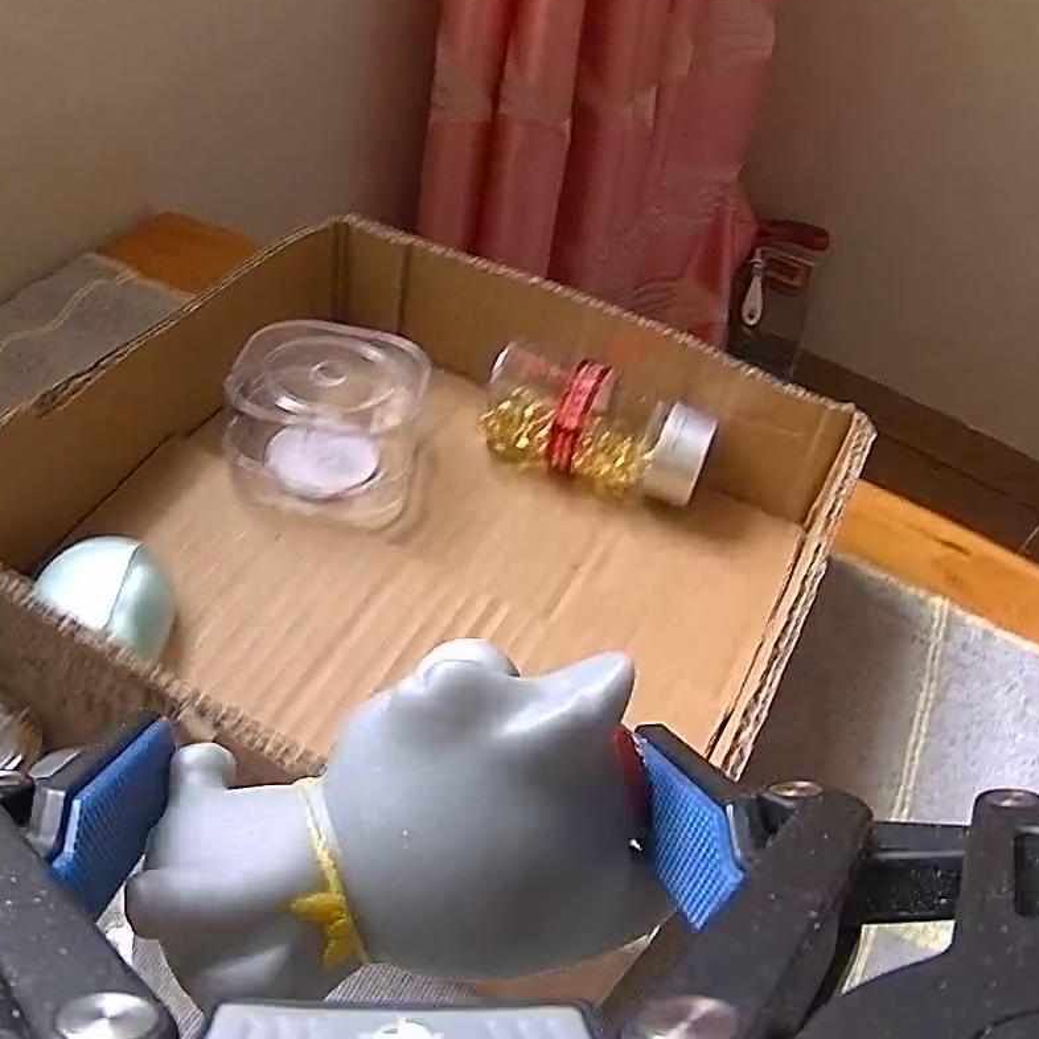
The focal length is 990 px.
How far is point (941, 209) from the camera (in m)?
1.16
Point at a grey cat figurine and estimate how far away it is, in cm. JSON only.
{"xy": [461, 832], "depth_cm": 10.6}
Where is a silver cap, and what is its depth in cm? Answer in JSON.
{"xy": [681, 454], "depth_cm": 37.3}
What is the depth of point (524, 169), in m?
0.73
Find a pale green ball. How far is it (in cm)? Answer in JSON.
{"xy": [107, 594], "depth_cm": 31.4}
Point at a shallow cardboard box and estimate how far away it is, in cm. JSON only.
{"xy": [768, 654], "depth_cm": 26.5}
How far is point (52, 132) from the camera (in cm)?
48.4
